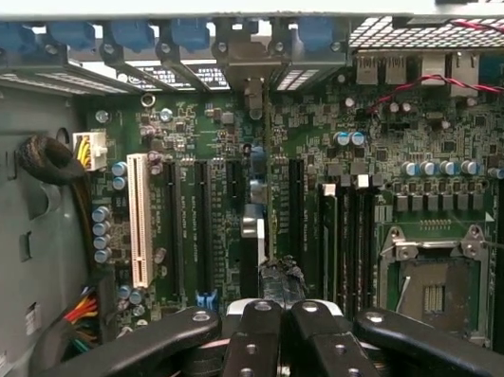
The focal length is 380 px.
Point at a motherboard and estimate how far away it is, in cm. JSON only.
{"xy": [374, 200], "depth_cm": 24.8}
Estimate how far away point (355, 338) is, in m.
0.091
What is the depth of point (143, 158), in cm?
23.7
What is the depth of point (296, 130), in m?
0.247
